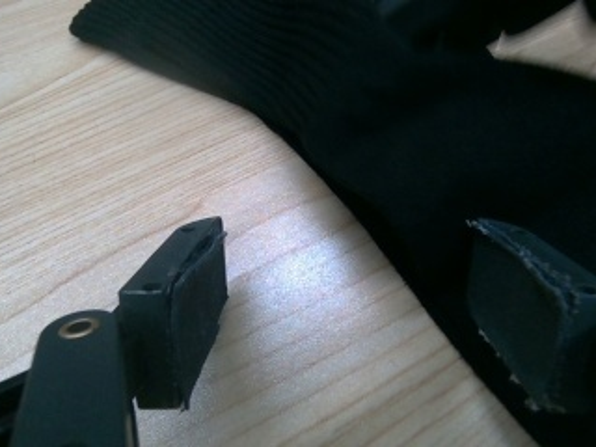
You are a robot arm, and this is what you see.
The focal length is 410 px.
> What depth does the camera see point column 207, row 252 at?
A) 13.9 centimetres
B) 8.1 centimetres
B
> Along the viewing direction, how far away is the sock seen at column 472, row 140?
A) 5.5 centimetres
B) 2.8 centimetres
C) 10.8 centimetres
C
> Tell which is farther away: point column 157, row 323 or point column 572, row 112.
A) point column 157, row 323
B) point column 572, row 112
B
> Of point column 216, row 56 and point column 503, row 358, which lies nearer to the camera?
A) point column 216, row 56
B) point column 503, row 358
B
